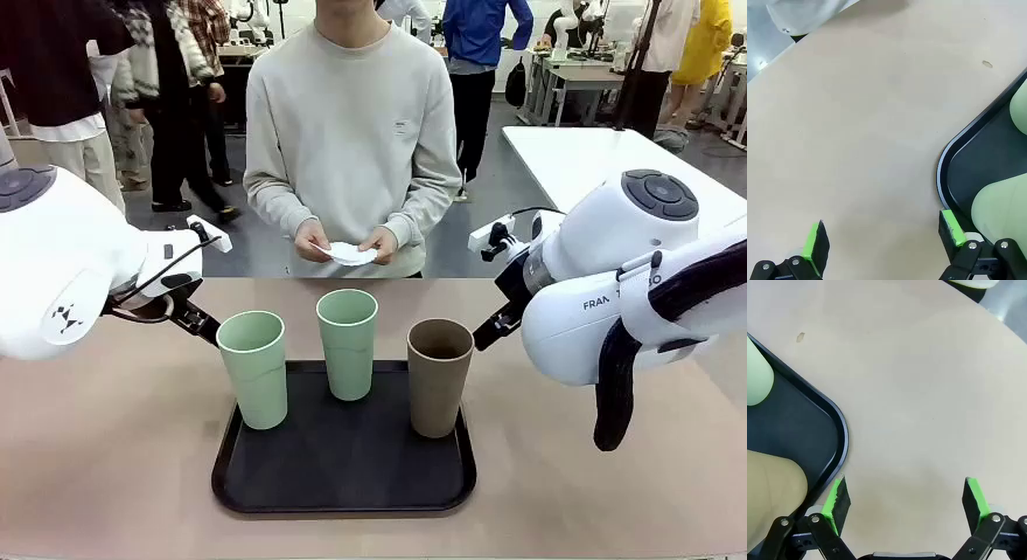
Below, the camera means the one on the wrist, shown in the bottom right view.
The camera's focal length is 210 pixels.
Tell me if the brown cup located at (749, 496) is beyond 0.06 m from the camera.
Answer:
yes
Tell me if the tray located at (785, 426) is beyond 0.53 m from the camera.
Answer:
no
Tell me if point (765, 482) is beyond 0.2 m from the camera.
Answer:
no
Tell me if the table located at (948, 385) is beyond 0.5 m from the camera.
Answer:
no
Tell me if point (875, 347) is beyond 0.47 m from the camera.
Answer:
no
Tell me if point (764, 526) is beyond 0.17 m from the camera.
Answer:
no
